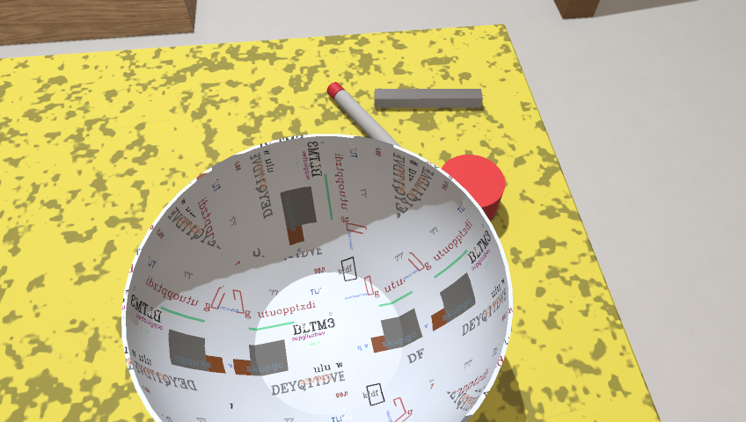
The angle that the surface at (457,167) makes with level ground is 0°.
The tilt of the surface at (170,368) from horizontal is 66°.
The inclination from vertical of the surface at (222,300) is 41°.
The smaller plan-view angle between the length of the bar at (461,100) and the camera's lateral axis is 1°.
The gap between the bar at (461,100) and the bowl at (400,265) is 110 mm.
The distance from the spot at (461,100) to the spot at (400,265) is 148 mm.
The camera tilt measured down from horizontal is 56°.
